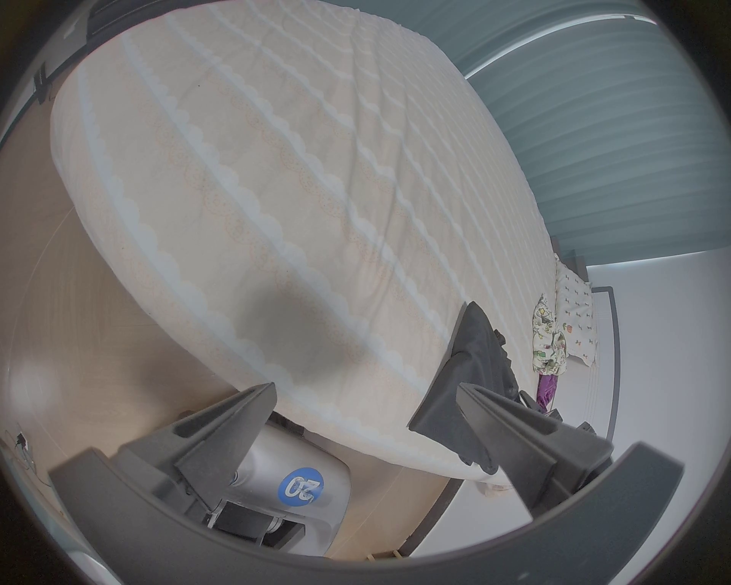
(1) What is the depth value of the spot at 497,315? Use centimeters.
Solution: approximately 35.3 centimeters
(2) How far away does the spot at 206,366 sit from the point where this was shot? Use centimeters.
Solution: approximately 12.6 centimeters
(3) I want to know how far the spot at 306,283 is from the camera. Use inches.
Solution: approximately 6.1 inches
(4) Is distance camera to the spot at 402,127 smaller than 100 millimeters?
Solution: nope
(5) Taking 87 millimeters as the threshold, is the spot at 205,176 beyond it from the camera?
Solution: yep
